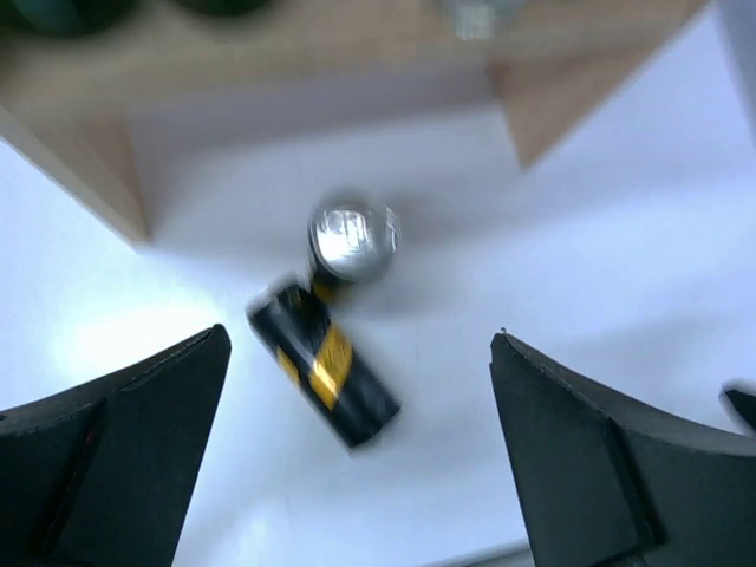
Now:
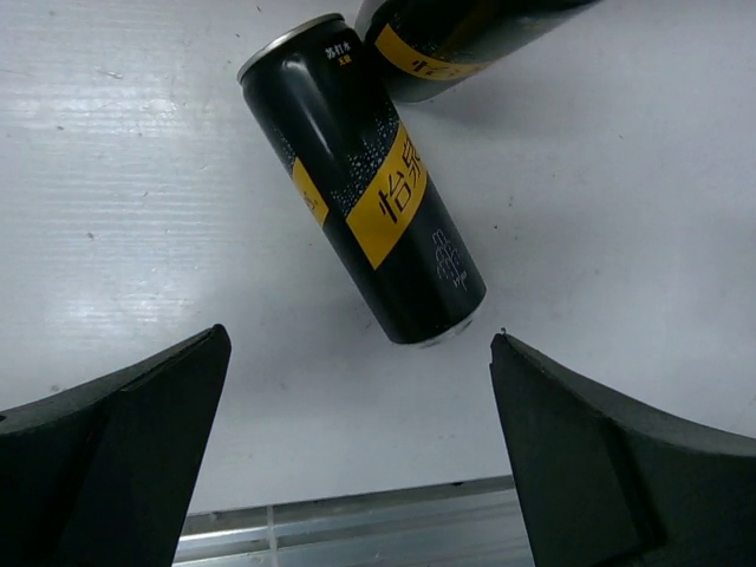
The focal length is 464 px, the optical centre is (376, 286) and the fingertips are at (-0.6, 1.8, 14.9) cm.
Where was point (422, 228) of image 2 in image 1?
[354, 378]
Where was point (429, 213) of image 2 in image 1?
[356, 369]
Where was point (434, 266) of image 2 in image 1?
[362, 398]
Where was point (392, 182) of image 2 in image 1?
[331, 355]
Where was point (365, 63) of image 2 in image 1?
[310, 300]
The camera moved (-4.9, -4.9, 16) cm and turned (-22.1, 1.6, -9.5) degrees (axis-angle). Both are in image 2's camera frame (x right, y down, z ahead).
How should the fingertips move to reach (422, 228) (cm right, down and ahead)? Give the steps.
Same point in image 1: (354, 378)
Lens distortion: small
Without the rotation = (354, 378) rotated by (22.1, -1.6, 9.5) degrees = (341, 192)
Shift in x = 341 - 422 = -81 px
Pixels from centre = 341 - 376 = -35 px
Depth = (focal length * move right - pixels from centre * move ahead) / shift = (464 * (-4.9) - (-35) * 16) / (-81) = (-2273.6 - (-560)) / (-81) = -1713.6 / (-81) = 21.2 cm
Right of the camera = (x - centre x) * depth / focal length = (422 - 376) * 21.2 / 464 = 2.1 cm
Down from the camera = (y - centre y) * depth / focal length = (228 - 286) * 21.2 / 464 = -2.6 cm
Offset = (right, down, depth) - fingertips = (2.1, -2.6, 21.2) - (-0.6, 1.8, 14.9) = (2.7, -4.4, 6.3) cm
If I closed now, would that point be between the fingertips? no
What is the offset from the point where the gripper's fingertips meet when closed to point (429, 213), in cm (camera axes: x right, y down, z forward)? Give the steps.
Same point in image 1: (356, 369)
Lens distortion: small
Without the rotation = (356, 369) rotated by (22.1, -1.6, 9.5) degrees = (344, 183)
Shift in x = 344 - 429 = -85 px
Pixels from centre = 344 - 376 = -32 px
Depth = (focal length * move right - pixels from centre * move ahead) / shift = (464 * (-4.9) - (-32) * 16) / (-85) = (-2273.6 - (-512)) / (-85) = -1761.6 / (-85) = 20.7 cm
Right of the camera = (x - centre x) * depth / focal length = (429 - 376) * 20.7 / 464 = 2.4 cm
Down from the camera = (y - centre y) * depth / focal length = (213 - 286) * 20.7 / 464 = -3.3 cm
Offset = (right, down, depth) - fingertips = (2.4, -3.3, 20.7) - (-0.6, 1.8, 14.9) = (3.0, -5.1, 5.8) cm
If I closed now, would that point be between the fingertips? no
